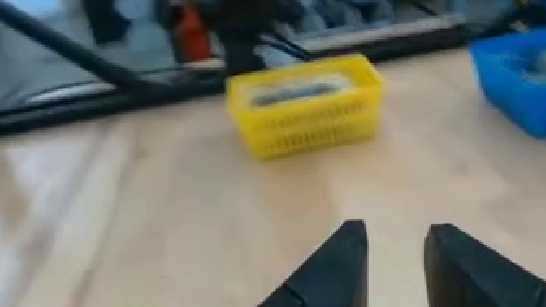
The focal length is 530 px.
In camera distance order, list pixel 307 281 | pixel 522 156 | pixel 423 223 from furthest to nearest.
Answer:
pixel 522 156 → pixel 423 223 → pixel 307 281

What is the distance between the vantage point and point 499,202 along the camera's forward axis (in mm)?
385

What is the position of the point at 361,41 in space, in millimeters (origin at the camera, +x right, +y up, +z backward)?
(134, 168, -789)

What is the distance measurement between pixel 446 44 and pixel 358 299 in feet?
2.316

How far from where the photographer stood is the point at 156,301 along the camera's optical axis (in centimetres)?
37.1

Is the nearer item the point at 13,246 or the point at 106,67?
the point at 13,246

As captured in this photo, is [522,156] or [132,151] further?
[132,151]

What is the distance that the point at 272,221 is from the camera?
43.0 cm

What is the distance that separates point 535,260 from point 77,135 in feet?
1.845

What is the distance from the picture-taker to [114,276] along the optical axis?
1.337ft

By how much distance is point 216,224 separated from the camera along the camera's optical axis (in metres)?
0.442

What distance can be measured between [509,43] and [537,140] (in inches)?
5.77

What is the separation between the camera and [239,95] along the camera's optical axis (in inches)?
23.39

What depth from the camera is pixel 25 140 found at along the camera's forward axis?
723 mm

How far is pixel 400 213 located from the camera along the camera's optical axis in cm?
40.1

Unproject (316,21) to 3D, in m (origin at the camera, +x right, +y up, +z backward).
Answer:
(0.175, 0.520, -2.099)

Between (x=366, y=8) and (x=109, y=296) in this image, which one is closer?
(x=109, y=296)

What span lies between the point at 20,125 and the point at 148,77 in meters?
0.173

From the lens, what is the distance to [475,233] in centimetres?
36.0

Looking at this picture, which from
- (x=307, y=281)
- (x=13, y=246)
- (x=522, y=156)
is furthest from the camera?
(x=13, y=246)

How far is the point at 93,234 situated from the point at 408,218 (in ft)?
0.868

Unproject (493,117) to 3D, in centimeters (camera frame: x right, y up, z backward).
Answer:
(22.3, 3.6, -51.4)

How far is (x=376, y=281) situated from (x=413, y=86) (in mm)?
351
